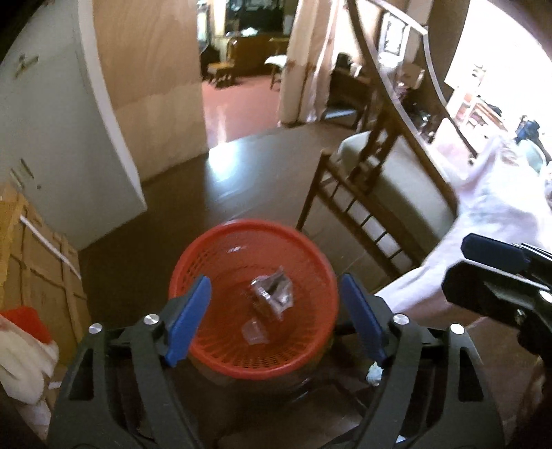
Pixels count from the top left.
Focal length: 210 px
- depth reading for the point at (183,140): 4 feet
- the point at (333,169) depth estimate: 2 feet
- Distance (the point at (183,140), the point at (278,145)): 2 feet
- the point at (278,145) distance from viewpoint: 5 feet
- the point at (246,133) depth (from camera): 5 feet
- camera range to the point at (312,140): 5 feet
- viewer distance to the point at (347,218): 2 feet
